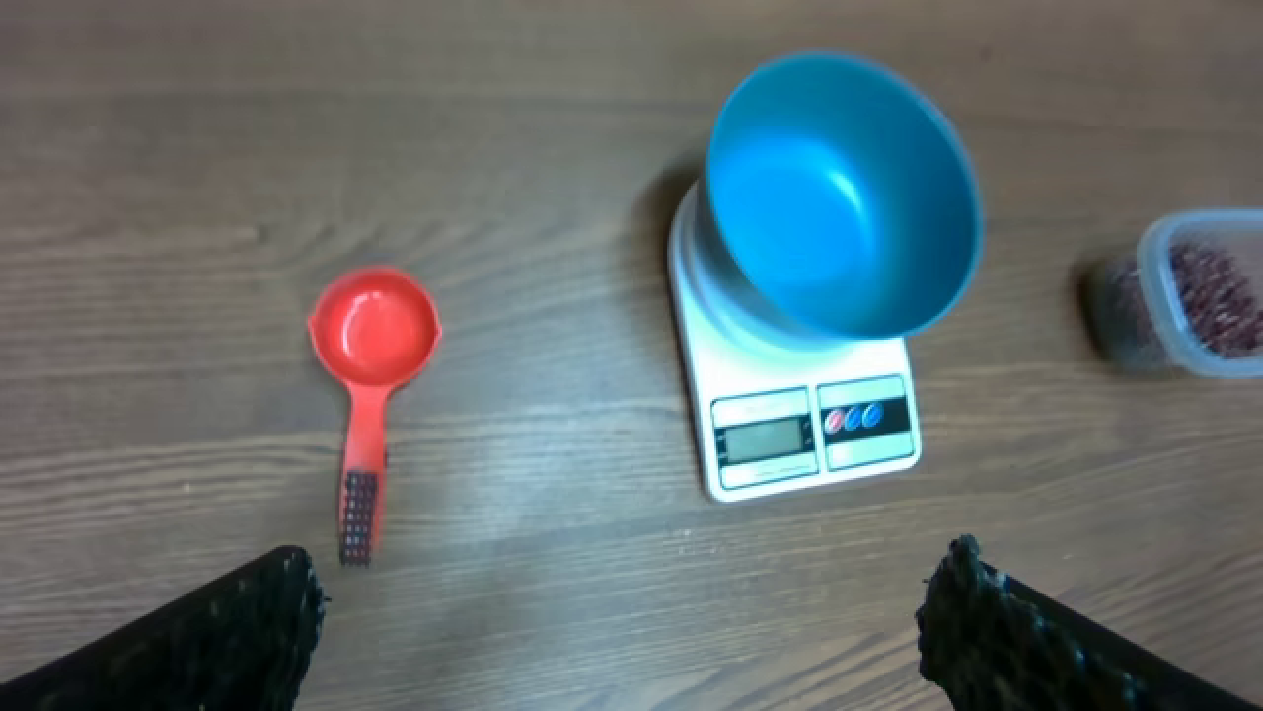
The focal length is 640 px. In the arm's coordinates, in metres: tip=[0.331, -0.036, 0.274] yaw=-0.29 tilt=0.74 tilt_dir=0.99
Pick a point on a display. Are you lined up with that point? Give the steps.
Display: pixel (760, 441)
Where the gripper would land, going straight down: (500, 532)
Error right in the picture ≈ 0.151 m
Error up in the picture ≈ 0.056 m
Picture right, in the arm's axes = (cos(yaw), sin(yaw)) = (cos(-0.29), sin(-0.29)) = (0.958, -0.286)
Picture up, in the arm's axes = (-sin(yaw), cos(yaw)) = (0.286, 0.958)
Move = error right × picture right + error up × picture up = 0.151 × (0.958, -0.286) + 0.056 × (0.286, 0.958) = (0.161, 0.010) m
Goal = tip + move = (0.331, -0.036) + (0.161, 0.010) = (0.492, -0.026) m
Length of the move = √(0.161² + 0.010²) = 0.161 m
Lined up (within 0.02 m)? 0.161 ≥ 0.02, so no
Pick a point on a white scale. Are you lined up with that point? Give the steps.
White scale: pixel (804, 401)
Where the gripper would land, going straight down: (500, 532)
Error right in the picture ≈ 0.181 m
Error up in the picture ≈ 0.082 m
Picture right, in the arm's axes = (cos(yaw), sin(yaw)) = (cos(-0.29), sin(-0.29)) = (0.958, -0.286)
Picture up, in the arm's axes = (-sin(yaw), cos(yaw)) = (0.286, 0.958)
Move = error right × picture right + error up × picture up = 0.181 × (0.958, -0.286) + 0.082 × (0.286, 0.958) = (0.197, 0.027) m
Goal = tip + move = (0.331, -0.036) + (0.197, 0.027) = (0.528, -0.009) m
Length of the move = √(0.197² + 0.027²) = 0.199 m
Lined up (within 0.02 m)? 0.199 ≥ 0.02, so no
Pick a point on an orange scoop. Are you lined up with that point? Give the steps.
Orange scoop: pixel (375, 328)
Where the gripper would land, going straight down: (500, 532)
Error right in the picture ≈ -0.076 m
Error up in the picture ≈ 0.109 m
Picture right, in the arm's axes = (cos(yaw), sin(yaw)) = (cos(-0.29), sin(-0.29)) = (0.958, -0.286)
Picture up, in the arm's axes = (-sin(yaw), cos(yaw)) = (0.286, 0.958)
Move = error right × picture right + error up × picture up = -0.076 × (0.958, -0.286) + 0.109 × (0.286, 0.958) = (-0.042, 0.126) m
Goal = tip + move = (0.331, -0.036) + (-0.042, 0.126) = (0.289, 0.090) m
Length of the move = √((-0.042)² + 0.126²) = 0.133 m
Lined up (within 0.02 m)? 0.133 ≥ 0.02, so no
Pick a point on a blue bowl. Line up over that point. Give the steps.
Blue bowl: pixel (839, 174)
Where the gripper would land, going straight down: (500, 532)
Error right in the picture ≈ 0.198 m
Error up in the picture ≈ 0.227 m
Picture right, in the arm's axes = (cos(yaw), sin(yaw)) = (cos(-0.29), sin(-0.29)) = (0.958, -0.286)
Picture up, in the arm's axes = (-sin(yaw), cos(yaw)) = (0.286, 0.958)
Move = error right × picture right + error up × picture up = 0.198 × (0.958, -0.286) + 0.227 × (0.286, 0.958) = (0.255, 0.161) m
Goal = tip + move = (0.331, -0.036) + (0.255, 0.161) = (0.586, 0.125) m
Length of the move = √(0.255² + 0.161²) = 0.302 m
Lined up before moving (within 0.02 m)? 0.302 ≥ 0.02, so no
